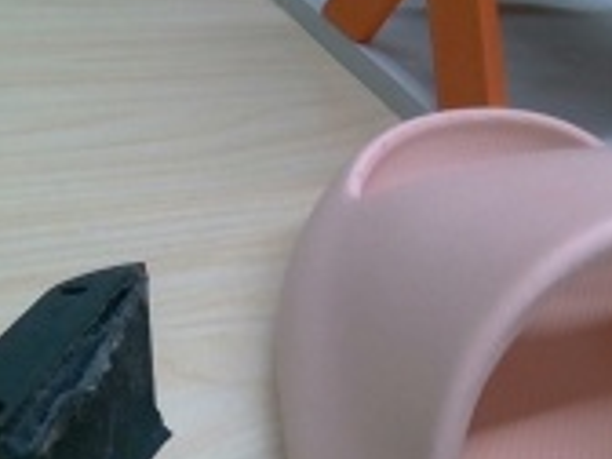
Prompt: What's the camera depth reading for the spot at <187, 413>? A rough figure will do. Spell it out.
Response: seven inches

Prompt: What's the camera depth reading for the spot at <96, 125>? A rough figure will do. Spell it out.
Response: eleven inches

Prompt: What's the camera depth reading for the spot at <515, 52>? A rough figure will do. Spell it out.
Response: fifteen inches

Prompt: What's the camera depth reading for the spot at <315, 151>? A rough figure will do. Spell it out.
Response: eleven inches

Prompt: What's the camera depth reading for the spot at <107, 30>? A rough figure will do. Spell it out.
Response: fourteen inches

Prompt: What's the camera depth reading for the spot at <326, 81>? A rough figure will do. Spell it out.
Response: fourteen inches

